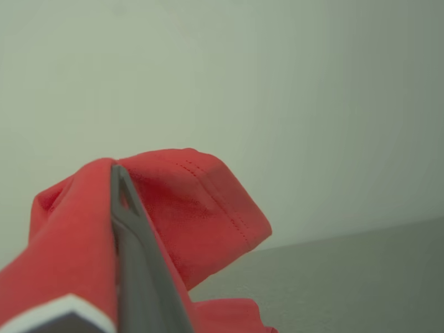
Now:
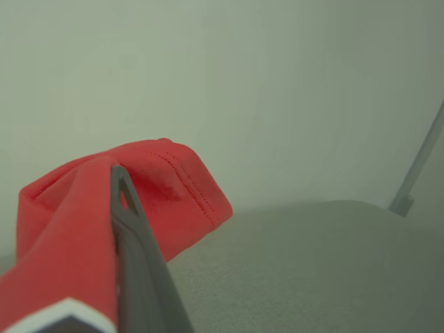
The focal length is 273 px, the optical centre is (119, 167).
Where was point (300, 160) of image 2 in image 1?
[379, 170]
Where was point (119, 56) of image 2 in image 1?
[197, 120]
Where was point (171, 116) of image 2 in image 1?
[243, 152]
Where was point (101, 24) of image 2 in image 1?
[182, 104]
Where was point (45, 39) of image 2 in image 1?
[151, 121]
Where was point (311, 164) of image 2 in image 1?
[393, 172]
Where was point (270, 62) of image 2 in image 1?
[315, 97]
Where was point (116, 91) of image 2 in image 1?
[199, 142]
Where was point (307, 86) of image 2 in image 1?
[358, 107]
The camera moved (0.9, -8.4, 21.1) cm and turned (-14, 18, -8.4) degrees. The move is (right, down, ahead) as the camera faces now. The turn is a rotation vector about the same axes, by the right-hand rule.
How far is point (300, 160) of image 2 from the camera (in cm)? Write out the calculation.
Match in image 1: (379, 170)
Lens distortion: too large to triangulate
Depth by eye: about 64.9 cm
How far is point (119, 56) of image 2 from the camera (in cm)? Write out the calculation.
Match in image 1: (197, 120)
Lens distortion: small
Without the rotation = (197, 120) rotated by (14, -18, 8.4) degrees = (123, 57)
Shift in x = 123 - 119 = 4 px, too small to triangulate
Depth by eye: about 41.3 cm
